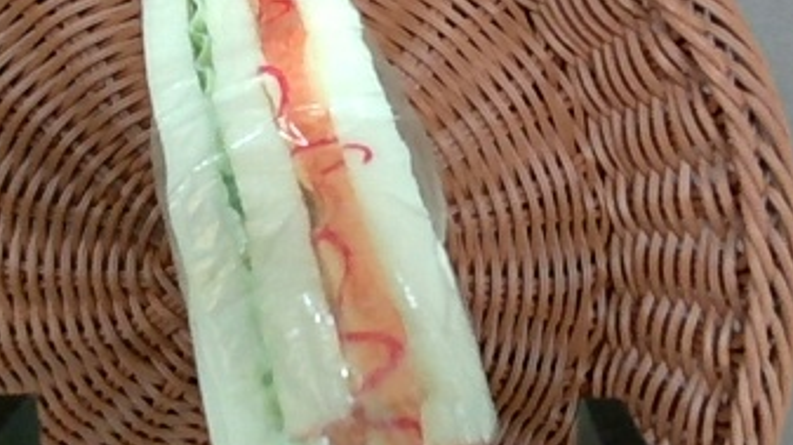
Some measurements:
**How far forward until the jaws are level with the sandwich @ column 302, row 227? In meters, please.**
0.011 m

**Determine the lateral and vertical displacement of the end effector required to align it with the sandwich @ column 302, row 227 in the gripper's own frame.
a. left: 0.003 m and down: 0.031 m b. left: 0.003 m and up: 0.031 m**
b.

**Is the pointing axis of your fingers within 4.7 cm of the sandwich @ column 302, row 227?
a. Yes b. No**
a.

